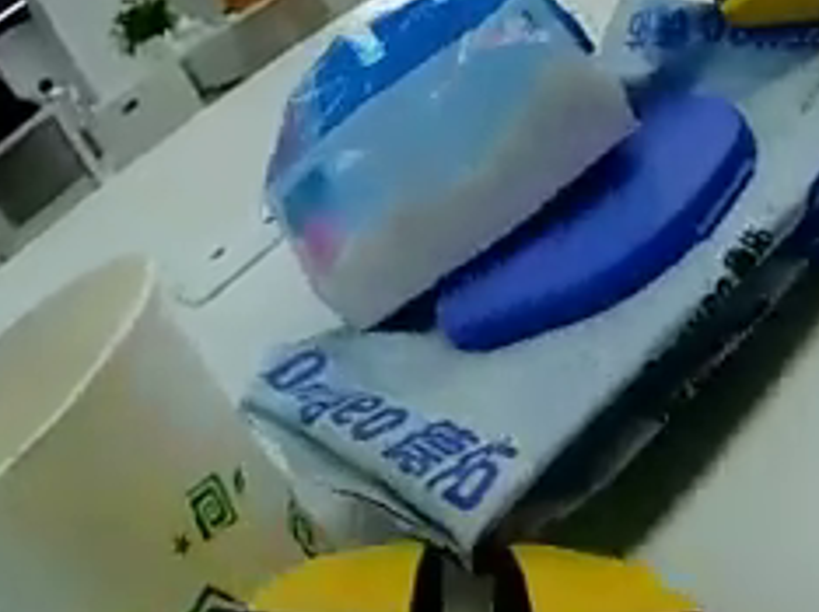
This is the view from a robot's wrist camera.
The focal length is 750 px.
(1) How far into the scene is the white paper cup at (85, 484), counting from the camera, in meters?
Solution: 0.089 m
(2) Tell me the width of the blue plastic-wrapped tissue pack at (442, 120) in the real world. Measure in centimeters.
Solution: 10.0 cm
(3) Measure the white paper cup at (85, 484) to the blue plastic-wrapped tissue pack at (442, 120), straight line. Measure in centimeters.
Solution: 13.2 cm
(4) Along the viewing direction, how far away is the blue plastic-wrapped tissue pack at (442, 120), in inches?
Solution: 7.7 in
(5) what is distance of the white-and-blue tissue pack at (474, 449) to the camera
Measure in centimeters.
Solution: 13.1 cm
